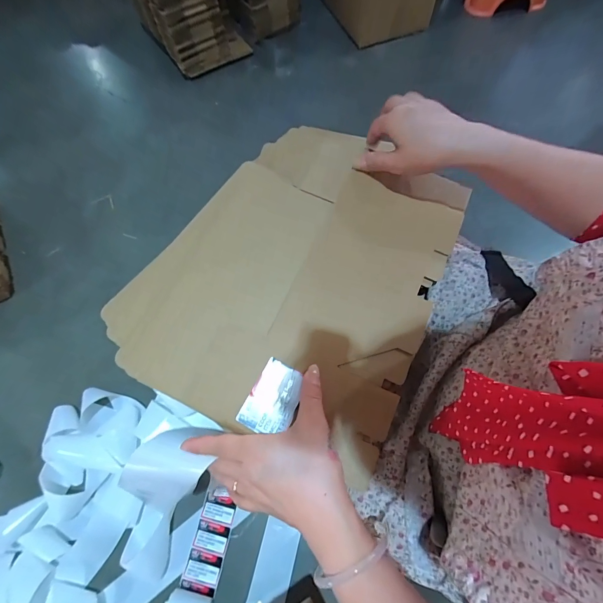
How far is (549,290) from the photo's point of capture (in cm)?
26.0

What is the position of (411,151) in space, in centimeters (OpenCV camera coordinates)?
(11.9, -16.1, 35.4)

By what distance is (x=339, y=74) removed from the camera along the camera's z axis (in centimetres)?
125.6

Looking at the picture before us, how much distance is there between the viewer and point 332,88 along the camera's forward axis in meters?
1.29

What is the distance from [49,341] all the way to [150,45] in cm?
138.2

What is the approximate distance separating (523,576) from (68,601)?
0.85 meters

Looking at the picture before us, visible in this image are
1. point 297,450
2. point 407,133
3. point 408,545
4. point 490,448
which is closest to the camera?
point 490,448

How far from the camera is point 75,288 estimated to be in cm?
93.3

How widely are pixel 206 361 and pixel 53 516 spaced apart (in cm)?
68.1

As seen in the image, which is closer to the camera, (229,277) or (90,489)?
(229,277)

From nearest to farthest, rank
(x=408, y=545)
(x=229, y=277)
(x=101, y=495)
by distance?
1. (x=408, y=545)
2. (x=229, y=277)
3. (x=101, y=495)

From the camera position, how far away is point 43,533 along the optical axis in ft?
2.25

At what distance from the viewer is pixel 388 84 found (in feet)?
4.05

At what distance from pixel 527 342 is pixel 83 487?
0.89 m

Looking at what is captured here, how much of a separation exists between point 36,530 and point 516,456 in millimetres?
920

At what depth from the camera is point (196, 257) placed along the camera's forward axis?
1.306 ft

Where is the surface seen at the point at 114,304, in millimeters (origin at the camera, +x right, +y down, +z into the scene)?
(-214, 3, 375)

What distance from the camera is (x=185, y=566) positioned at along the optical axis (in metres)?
0.67

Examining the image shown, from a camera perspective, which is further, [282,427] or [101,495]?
[101,495]

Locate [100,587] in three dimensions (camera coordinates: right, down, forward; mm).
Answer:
(-406, 576, 661)

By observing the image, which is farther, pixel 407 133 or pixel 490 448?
pixel 407 133

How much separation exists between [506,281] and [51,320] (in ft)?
3.46

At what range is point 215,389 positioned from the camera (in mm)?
345
